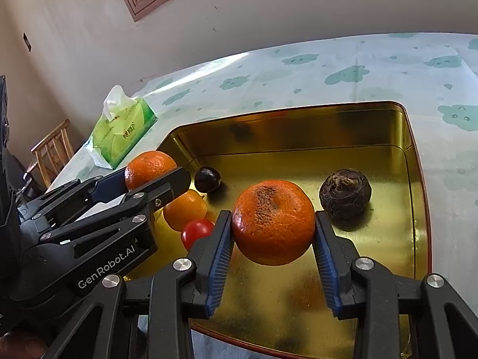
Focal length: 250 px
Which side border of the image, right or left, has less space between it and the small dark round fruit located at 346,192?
right
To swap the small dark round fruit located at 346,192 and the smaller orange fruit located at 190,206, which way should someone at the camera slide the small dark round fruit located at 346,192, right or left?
left
